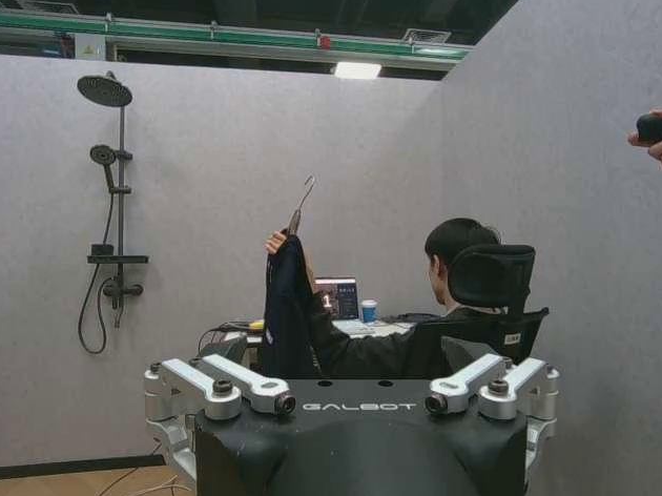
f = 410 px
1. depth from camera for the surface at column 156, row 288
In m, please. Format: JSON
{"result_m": 2.160}
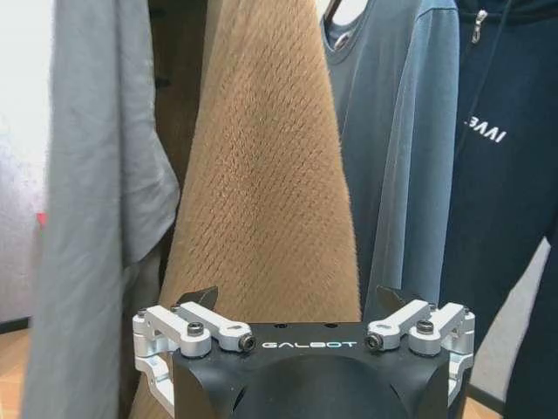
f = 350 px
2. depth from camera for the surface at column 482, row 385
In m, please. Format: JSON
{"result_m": 1.482}
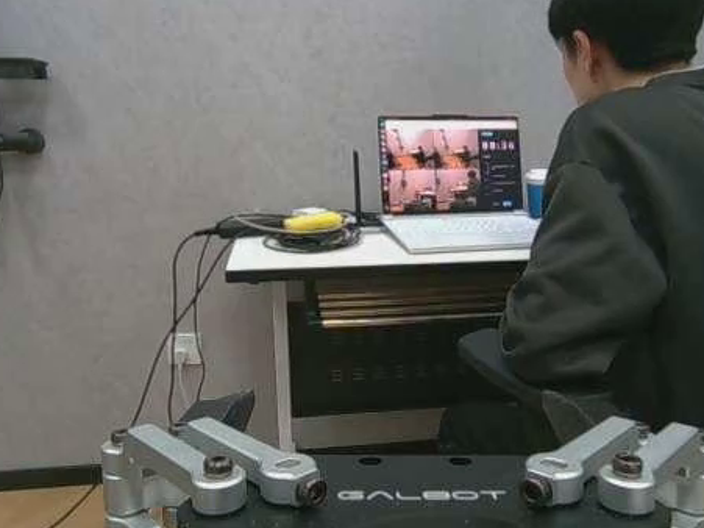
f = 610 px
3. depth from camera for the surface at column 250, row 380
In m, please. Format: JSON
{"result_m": 1.654}
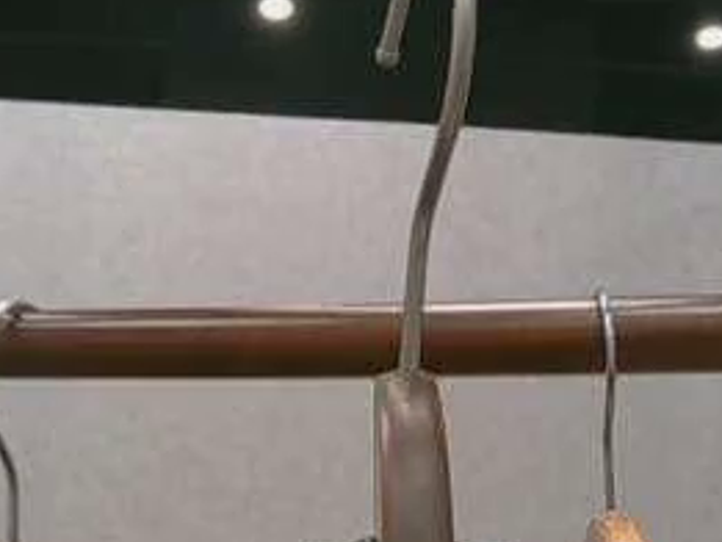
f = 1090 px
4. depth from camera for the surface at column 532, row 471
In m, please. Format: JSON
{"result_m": 1.876}
